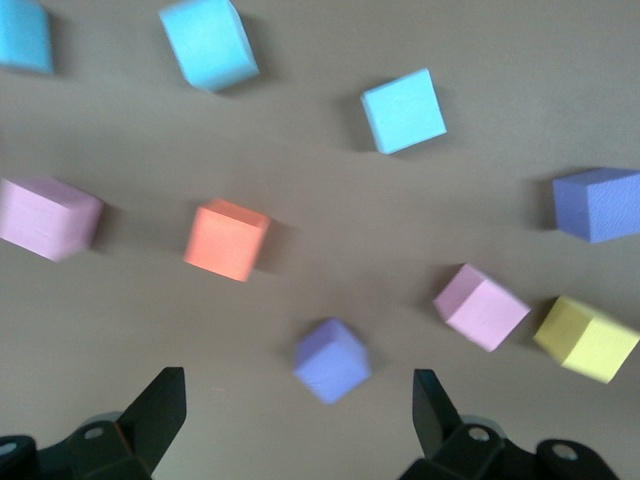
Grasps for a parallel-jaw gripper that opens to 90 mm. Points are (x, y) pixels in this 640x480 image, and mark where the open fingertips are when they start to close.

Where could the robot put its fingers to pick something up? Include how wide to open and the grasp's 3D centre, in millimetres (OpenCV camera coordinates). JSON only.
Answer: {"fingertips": [[454, 330], [502, 275]], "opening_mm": 83, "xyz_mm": [177, 68, 441]}

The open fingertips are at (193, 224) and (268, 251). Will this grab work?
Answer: Yes

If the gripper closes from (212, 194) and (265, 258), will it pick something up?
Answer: Yes

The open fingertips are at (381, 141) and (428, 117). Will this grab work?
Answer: No

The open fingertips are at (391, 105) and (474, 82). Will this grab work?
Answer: No

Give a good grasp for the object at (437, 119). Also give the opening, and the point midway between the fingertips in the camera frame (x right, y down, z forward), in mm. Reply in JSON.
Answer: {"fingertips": [[362, 129], [439, 98]], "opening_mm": 81, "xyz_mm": [77, -129, 384]}

